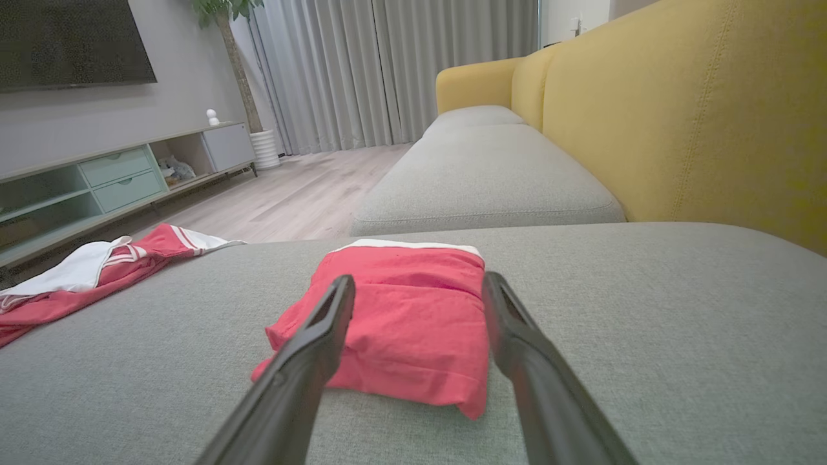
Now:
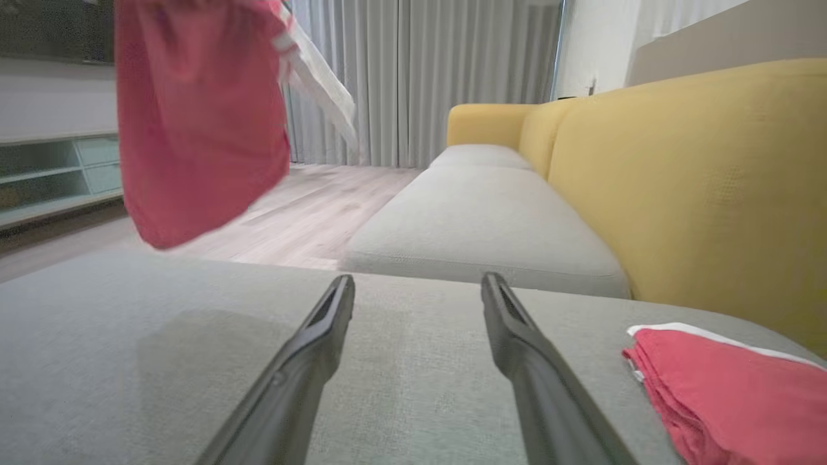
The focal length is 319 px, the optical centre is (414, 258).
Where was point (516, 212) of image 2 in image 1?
[509, 163]
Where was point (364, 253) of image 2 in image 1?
[369, 221]
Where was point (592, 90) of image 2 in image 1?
[577, 32]
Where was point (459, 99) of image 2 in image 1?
[444, 67]
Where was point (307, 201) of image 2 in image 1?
[309, 190]
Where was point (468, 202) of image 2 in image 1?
[461, 161]
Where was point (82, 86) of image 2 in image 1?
[74, 111]
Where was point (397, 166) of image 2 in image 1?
[391, 144]
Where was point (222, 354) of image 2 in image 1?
[258, 305]
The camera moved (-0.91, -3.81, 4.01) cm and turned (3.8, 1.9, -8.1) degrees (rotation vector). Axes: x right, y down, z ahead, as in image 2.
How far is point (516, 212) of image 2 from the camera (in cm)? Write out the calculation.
Same point in image 1: (509, 163)
Lens distortion: small
Without the rotation = (509, 163) rotated by (-3.8, -1.9, 8.1) degrees = (507, 199)
Disparity in y = 199 - 212 = -13 px
Pixels from centre = 199 - 258 = -59 px
Depth = (focal length × move down - pixels from centre × move ahead) / disparity = (319 × (-3.81) - (-59) × 4.01) / (-13) = (-1215.39 - (-236.59)) / (-13) = -978.8 / (-13) = 75.3 cm
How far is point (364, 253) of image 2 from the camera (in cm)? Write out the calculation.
Same point in image 1: (369, 221)
Lens distortion: small
Without the rotation = (369, 221) rotated by (-3.8, -1.9, 8.1) degrees = (363, 235)
Disparity in y = 235 - 253 = -18 px
Pixels from centre = 235 - 258 = -23 px
Depth = (focal length × move down - pixels from centre × move ahead) / disparity = (319 × (-3.81) - (-23) × 4.01) / (-18) = (-1215.39 - (-92.23)) / (-18) = -1123.16 / (-18) = 62.4 cm
